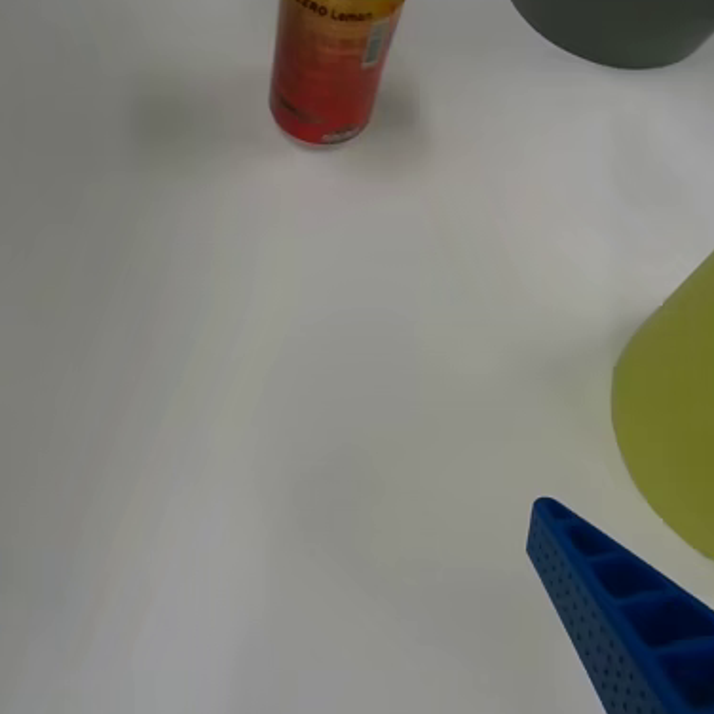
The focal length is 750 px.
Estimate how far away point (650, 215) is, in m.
0.463
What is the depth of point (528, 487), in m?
0.385
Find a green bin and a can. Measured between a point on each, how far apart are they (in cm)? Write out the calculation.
Green bin: pixel (675, 409), depth ≈ 34.9 cm
Can: pixel (335, 29), depth ≈ 37.4 cm
Gap in the image plane ≈ 24.5 cm
Depth gap = 37.4 - 34.9 = 2.5 cm
Straight-line distance = sqrt(gap in the image plane^2 + depth gap^2) = sqrt(24.5^2 + 2.5^2) = 24.6 cm
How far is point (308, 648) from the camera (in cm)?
34.4
